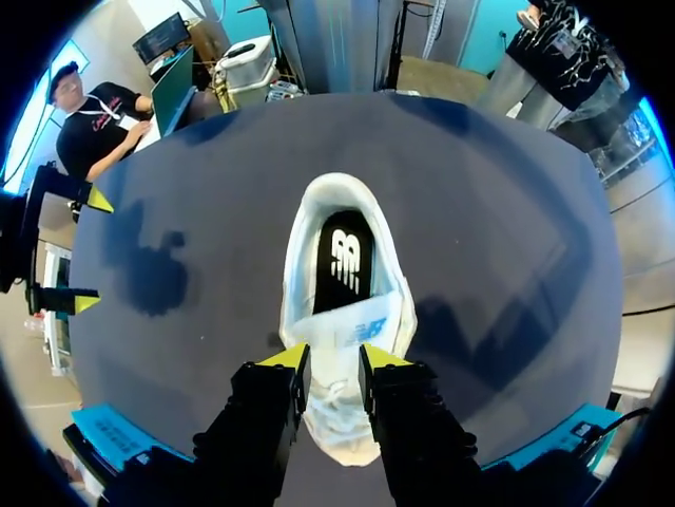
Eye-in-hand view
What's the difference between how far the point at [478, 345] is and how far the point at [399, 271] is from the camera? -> 0.061 metres
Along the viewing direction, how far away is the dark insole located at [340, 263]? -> 0.215 metres
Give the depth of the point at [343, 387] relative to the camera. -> 0.133 metres
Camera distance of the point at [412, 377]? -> 0.079 metres
